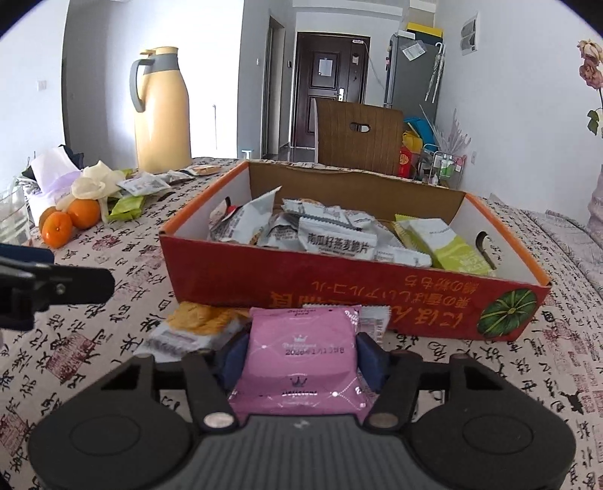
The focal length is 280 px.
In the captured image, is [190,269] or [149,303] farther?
[149,303]

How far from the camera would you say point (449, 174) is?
1.698 metres

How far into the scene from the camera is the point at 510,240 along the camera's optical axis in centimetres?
23.9

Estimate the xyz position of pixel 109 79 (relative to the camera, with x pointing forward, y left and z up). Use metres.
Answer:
(2.172, 2.362, 2.357)

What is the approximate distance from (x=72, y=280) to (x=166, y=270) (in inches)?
6.88

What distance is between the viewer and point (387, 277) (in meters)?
0.181

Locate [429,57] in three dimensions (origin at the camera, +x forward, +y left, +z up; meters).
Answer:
(2.033, -1.306, 2.225)

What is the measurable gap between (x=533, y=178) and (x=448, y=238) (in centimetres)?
117.4

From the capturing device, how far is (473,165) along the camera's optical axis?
1.560 meters

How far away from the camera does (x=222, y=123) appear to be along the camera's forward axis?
2427 mm

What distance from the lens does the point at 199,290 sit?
213 mm

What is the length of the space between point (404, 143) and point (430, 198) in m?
2.456

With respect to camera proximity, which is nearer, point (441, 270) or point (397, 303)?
point (441, 270)

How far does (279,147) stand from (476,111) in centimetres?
301.1

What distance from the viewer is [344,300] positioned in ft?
0.653

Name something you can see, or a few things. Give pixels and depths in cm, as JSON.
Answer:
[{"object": "pink packet", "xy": [300, 362], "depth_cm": 12.2}, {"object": "orange box", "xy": [354, 287], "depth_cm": 19.0}]

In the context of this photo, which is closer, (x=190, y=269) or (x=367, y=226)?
(x=190, y=269)

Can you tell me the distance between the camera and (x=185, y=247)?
189 mm
